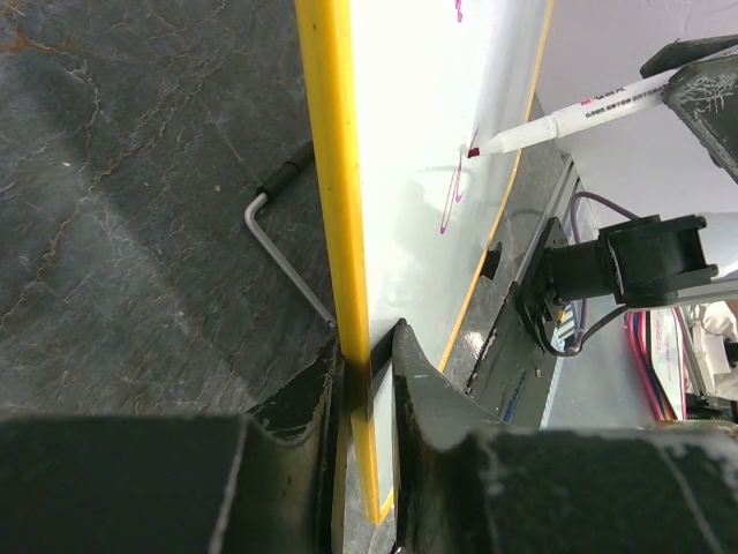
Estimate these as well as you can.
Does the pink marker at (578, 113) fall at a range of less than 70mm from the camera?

no

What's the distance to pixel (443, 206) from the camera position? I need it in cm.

about 16.1cm

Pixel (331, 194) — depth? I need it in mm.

about 78mm

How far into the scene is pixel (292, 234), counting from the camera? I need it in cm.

about 24.6cm

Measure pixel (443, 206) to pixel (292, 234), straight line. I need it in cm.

about 10.9cm

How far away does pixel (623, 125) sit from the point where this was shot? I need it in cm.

about 67.1cm

